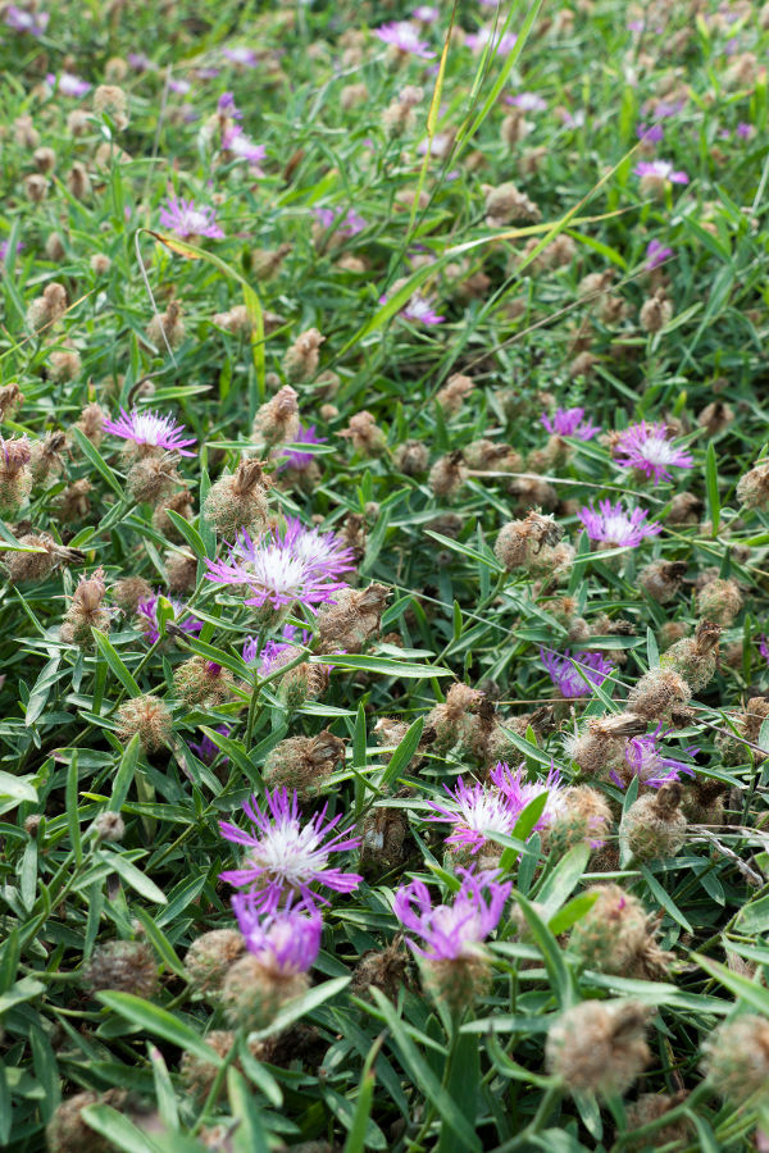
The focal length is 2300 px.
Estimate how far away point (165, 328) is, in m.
1.15
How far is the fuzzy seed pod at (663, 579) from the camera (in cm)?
109.8
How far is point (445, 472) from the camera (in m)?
1.12
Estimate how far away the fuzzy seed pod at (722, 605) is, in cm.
106.1
